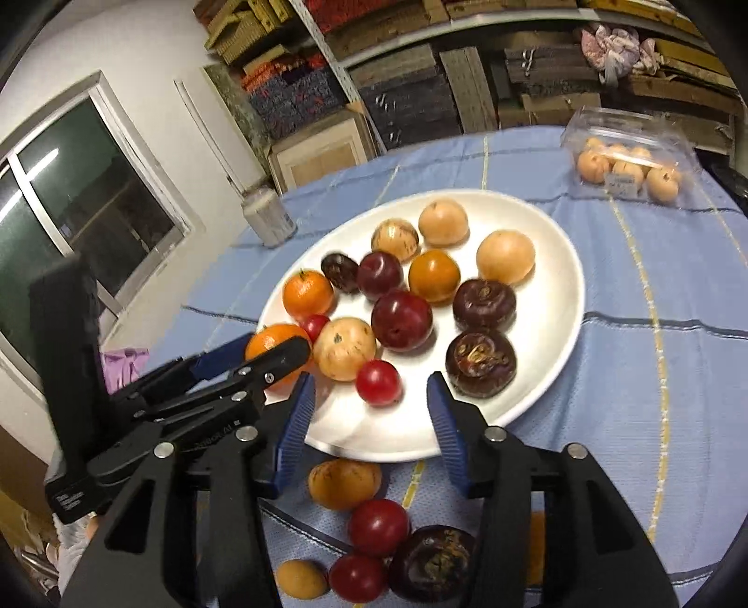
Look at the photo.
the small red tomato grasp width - 0.027 meters
